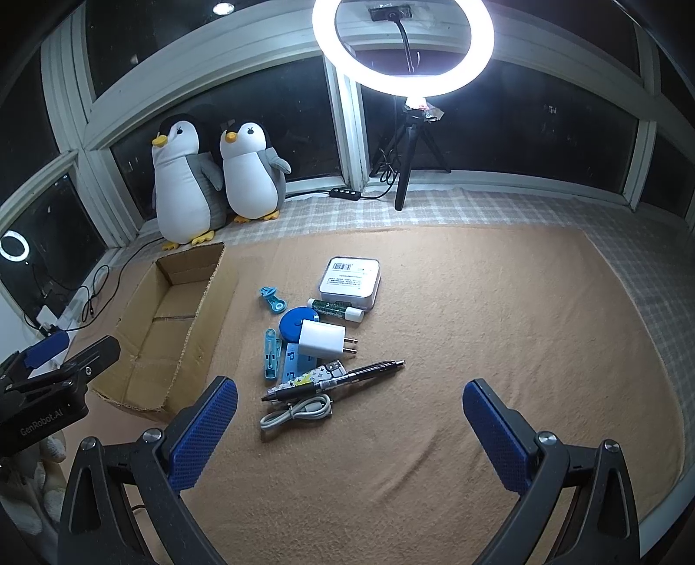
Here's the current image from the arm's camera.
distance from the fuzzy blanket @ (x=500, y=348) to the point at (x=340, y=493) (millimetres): 225
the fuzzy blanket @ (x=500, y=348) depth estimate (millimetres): 265
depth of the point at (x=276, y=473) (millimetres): 210
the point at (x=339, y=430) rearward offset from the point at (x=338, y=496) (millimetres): 44
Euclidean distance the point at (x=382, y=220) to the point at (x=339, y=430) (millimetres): 358
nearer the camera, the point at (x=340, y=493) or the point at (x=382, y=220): point at (x=340, y=493)
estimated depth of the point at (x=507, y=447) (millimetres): 67
